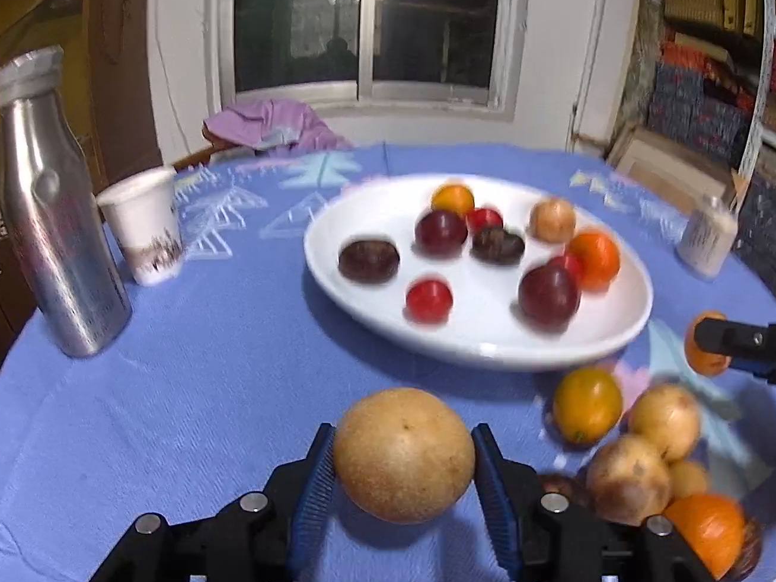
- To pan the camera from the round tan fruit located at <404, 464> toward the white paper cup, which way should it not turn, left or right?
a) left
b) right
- b
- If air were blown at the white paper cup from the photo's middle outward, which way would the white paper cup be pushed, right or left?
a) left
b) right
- a
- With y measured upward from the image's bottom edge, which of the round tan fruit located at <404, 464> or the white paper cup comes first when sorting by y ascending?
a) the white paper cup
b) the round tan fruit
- b
